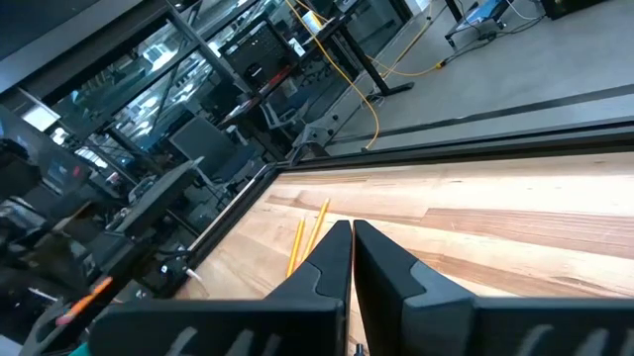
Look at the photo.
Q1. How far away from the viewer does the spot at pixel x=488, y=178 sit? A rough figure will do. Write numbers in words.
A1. Thirty-two centimetres

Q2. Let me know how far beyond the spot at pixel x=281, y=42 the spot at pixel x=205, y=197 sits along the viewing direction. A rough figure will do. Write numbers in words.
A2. Eighty centimetres

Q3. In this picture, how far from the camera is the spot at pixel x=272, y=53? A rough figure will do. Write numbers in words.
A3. Two hundred thirty centimetres

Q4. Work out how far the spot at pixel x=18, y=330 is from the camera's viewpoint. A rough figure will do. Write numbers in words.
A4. Two hundred sixty-three centimetres

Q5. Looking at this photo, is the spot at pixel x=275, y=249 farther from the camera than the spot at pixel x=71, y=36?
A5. No

